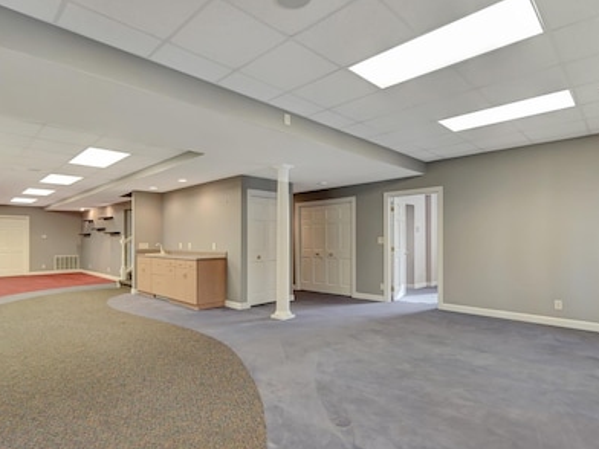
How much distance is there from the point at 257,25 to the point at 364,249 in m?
5.85

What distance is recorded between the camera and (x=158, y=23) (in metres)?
2.30

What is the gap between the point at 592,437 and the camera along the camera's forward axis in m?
2.35

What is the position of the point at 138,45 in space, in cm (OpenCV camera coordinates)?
(-116, -127, 253)

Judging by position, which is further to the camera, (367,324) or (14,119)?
(367,324)

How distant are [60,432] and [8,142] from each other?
401 centimetres

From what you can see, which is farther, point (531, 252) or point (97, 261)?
point (97, 261)

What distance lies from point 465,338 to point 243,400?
10.1 ft

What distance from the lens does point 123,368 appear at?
3.26 m

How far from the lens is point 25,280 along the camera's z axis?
32.8 feet

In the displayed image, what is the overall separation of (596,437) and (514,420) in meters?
0.42

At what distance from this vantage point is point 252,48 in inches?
104

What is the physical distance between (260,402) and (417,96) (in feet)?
10.2

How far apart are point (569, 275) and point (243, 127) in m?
4.79

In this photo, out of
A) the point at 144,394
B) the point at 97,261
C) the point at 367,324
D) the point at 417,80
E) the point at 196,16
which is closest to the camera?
the point at 196,16

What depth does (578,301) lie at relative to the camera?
5196mm

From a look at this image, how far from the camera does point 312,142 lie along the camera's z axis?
4.38 metres

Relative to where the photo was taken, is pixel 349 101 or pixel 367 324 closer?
pixel 349 101

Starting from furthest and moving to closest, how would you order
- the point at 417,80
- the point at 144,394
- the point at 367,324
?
the point at 367,324
the point at 417,80
the point at 144,394

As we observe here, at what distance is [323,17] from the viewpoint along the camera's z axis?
235 centimetres

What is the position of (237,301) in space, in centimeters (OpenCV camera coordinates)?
(-118, 142, 650)

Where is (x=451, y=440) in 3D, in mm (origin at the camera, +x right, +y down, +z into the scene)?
(899, 1314, 2245)

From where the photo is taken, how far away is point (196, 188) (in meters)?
7.61
